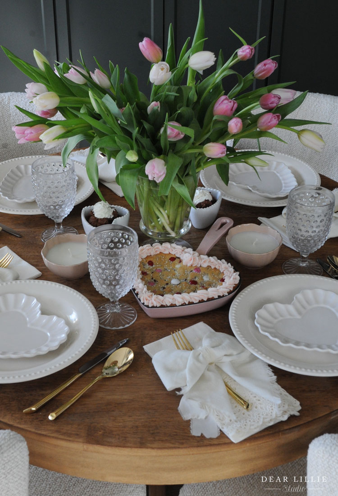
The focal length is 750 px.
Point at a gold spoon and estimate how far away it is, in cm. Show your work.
Pixel: (107, 371)
Edge pixels: (49, 419), (131, 351)
Size in pixels = √((131 - 49)² + (419 - 351)²) = 107 px
Actual size ≈ 16.8 cm
Distance = focal length · actual size / size in pixels = 750 · 16.8 / 107 = 117.8 cm
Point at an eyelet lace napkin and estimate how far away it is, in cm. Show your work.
Pixel: (212, 386)
Edge pixels: (151, 342), (280, 420)
Size in pixels = √((280 - 151)² + (420 - 342)²) = 151 px
Actual size ≈ 22.8 cm
Distance = focal length · actual size / size in pixels = 750 · 22.8 / 151 = 113.2 cm
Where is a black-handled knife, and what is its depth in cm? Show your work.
Pixel: (77, 375)
Edge pixels: (23, 412), (128, 337)
Size in pixels = √((128 - 23)² + (412 - 337)²) = 129 px
Actual size ≈ 20.0 cm
Distance = focal length · actual size / size in pixels = 750 · 20.0 / 129 = 116.3 cm
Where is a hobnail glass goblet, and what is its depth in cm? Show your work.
Pixel: (113, 272)
Edge pixels: (111, 224), (116, 328)
Size in pixels = √((116 - 111)² + (328 - 224)²) = 104 px
Actual size ≈ 17.3 cm
Distance = focal length · actual size / size in pixels = 750 · 17.3 / 104 = 124.8 cm
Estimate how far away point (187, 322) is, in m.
1.279
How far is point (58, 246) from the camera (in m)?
1.419
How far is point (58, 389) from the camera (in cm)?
112.5
